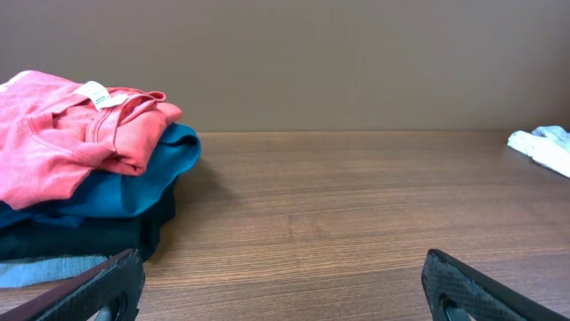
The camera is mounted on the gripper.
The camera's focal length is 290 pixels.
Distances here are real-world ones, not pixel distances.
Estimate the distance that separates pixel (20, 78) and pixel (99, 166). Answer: My estimate is 0.210 m.
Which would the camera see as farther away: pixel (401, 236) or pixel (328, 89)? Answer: Farther: pixel (328, 89)
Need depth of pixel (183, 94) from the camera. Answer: Estimated at 0.567 m.
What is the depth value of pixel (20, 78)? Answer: Pixel (20, 78) sits about 0.358 m away.
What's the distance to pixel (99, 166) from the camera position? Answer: Estimated at 0.270 m.
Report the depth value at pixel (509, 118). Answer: Pixel (509, 118) sits about 0.723 m away.
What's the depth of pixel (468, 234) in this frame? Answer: About 0.378 m.
